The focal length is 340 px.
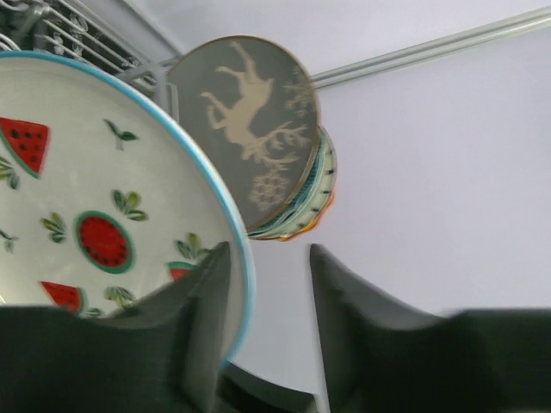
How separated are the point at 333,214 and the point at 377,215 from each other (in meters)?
0.100

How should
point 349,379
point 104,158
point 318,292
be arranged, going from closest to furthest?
point 349,379 < point 318,292 < point 104,158

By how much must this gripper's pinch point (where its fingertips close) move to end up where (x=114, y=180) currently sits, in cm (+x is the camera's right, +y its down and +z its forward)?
(-8.5, -3.5, 3.1)

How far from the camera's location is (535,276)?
63.5 cm

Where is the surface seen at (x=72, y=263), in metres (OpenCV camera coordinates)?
(-0.126, 0.033, 0.206)

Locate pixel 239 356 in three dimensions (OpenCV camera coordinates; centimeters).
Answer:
(-9.0, 35.9, 81.6)

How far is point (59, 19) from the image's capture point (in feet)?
1.646

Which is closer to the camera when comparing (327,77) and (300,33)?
(300,33)

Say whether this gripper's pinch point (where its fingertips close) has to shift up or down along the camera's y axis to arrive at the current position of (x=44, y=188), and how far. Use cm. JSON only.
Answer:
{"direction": "up", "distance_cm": 3.1}

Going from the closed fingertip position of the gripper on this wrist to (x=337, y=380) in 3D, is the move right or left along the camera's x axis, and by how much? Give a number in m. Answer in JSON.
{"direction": "right", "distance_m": 0.017}

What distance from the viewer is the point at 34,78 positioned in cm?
15.4

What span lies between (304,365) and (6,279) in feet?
2.246

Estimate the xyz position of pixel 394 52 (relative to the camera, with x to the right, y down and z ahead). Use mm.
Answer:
(274, -365, 775)

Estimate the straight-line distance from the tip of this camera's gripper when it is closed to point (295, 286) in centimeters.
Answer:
67.1

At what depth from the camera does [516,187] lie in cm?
66.8

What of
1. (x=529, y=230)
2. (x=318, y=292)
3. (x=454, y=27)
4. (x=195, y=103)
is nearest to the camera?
(x=318, y=292)

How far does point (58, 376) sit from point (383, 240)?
0.758 metres

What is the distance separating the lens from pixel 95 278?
0.206 m

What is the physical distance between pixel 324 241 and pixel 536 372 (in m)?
0.770

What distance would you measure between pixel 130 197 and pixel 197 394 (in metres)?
0.129

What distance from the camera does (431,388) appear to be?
0.042m

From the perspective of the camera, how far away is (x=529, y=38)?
700 mm

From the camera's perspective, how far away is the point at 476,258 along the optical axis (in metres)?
0.676

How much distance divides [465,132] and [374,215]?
263 millimetres

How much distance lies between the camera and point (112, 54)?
618 mm

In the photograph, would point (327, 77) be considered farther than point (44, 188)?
Yes

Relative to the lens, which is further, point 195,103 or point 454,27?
point 454,27
